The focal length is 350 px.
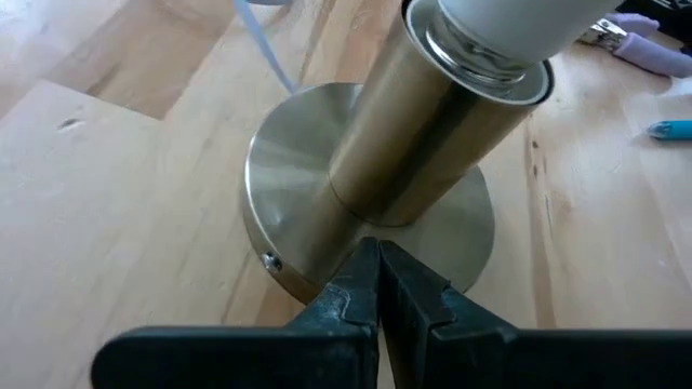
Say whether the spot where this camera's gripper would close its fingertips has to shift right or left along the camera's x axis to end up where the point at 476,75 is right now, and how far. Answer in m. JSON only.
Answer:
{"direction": "right", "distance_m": 0.019}

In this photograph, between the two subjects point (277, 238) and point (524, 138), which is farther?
point (524, 138)

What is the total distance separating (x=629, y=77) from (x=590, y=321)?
24.0 centimetres

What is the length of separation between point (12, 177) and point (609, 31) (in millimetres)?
390

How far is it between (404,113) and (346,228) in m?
0.047

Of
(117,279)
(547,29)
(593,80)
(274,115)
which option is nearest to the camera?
(547,29)

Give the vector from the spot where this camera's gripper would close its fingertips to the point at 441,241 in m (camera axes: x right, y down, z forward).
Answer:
(0.025, -0.002, 0.022)

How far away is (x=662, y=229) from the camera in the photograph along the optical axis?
200mm

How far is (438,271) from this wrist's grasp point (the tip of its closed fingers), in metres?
0.029

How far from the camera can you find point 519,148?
19.6cm

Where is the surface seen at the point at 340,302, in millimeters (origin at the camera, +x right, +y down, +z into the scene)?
(-2, 20, 67)

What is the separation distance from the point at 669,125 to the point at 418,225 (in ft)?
0.806

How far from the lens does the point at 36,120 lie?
0.120 m

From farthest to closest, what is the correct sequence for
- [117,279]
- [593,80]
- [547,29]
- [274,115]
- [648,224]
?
1. [593,80]
2. [648,224]
3. [274,115]
4. [117,279]
5. [547,29]

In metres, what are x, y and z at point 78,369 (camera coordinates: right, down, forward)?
(-0.072, 0.046, 0.092)

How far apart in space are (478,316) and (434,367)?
12mm

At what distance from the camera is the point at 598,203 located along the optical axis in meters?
0.194

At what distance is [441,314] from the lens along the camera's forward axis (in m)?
0.062

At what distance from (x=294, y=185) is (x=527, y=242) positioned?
0.113 metres

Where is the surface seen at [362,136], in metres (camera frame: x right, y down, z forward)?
(0.004, -0.018, 0.106)

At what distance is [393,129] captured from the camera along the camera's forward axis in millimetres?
96

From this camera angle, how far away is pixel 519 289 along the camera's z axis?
149mm

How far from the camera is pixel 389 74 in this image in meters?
0.090

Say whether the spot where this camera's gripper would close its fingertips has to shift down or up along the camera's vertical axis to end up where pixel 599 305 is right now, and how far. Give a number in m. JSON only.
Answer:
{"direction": "down", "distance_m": 0.030}

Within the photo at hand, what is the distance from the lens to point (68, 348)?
0.307ft

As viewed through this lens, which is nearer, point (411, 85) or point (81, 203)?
point (411, 85)

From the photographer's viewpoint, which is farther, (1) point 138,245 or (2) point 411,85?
(1) point 138,245
